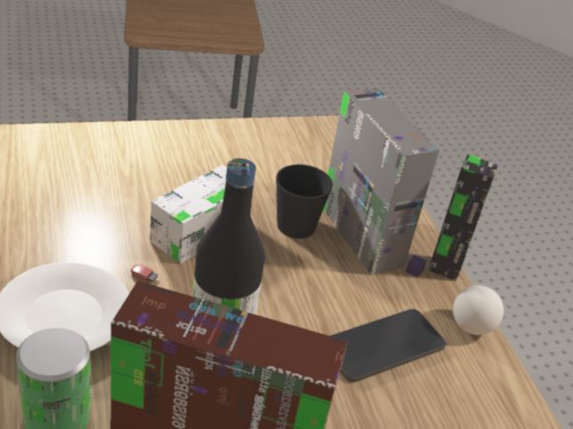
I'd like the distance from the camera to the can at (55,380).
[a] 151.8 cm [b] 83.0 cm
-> b
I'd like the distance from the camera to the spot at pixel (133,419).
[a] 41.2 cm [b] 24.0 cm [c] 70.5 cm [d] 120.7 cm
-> c
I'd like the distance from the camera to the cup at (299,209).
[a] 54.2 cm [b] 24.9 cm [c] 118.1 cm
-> c
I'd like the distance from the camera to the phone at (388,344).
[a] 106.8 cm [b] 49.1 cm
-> a
